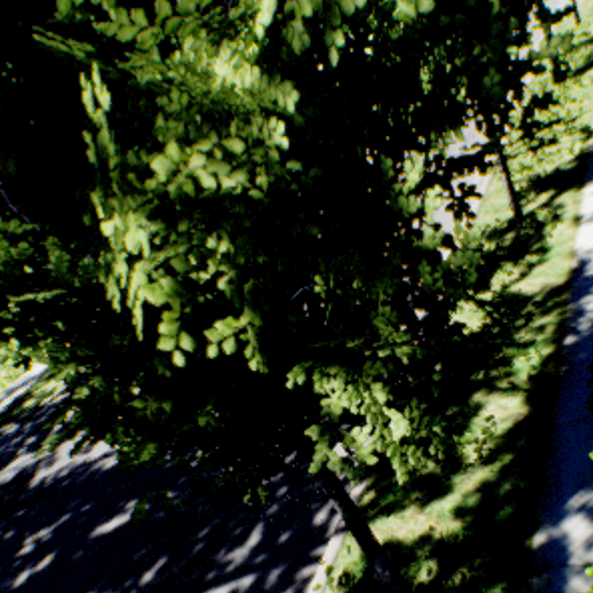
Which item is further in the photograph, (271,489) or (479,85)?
(479,85)

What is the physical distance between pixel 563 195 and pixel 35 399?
11964 millimetres

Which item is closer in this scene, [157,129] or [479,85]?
[157,129]

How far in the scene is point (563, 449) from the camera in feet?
18.4

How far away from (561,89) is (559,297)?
1045 centimetres

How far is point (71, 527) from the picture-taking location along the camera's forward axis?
9.18 m

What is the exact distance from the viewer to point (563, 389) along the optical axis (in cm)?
638

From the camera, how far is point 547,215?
33.7 feet

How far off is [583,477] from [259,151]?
14.1ft

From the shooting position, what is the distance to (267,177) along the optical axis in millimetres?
2637

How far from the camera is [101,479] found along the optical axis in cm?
1008

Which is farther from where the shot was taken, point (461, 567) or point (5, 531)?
point (5, 531)

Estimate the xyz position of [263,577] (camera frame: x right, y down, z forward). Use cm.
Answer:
(-34, 291, 625)

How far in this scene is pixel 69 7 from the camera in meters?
2.01

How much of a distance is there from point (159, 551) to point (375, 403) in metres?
5.66

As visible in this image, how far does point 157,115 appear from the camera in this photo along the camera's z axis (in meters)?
2.87

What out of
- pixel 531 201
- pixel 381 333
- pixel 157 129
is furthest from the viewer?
pixel 531 201

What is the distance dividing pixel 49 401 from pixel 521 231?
1055cm

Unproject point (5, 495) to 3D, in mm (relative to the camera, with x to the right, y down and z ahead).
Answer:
(-5017, 3546, 11344)

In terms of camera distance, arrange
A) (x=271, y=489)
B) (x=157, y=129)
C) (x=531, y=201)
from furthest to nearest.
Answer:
(x=531, y=201), (x=271, y=489), (x=157, y=129)

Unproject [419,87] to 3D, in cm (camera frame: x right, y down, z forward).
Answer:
(50, -77, 266)

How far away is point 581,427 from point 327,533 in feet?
9.15

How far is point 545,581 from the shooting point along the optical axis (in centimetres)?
443
